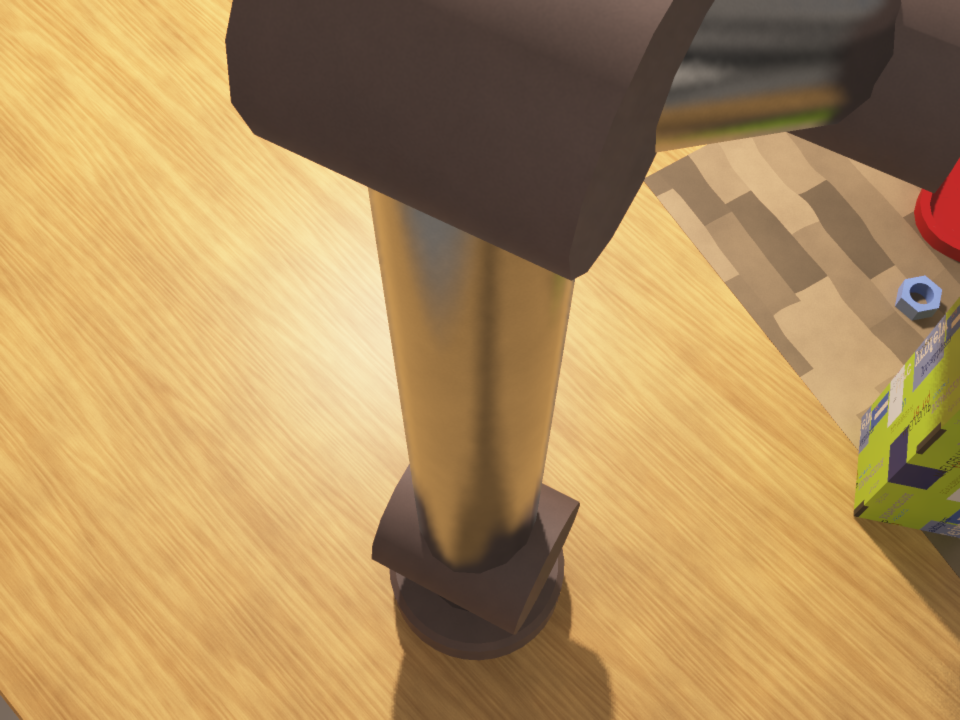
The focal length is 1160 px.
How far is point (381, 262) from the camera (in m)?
0.343
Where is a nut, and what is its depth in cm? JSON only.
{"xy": [920, 288], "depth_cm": 80.0}
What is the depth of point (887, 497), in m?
0.697
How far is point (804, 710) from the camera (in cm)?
68.9
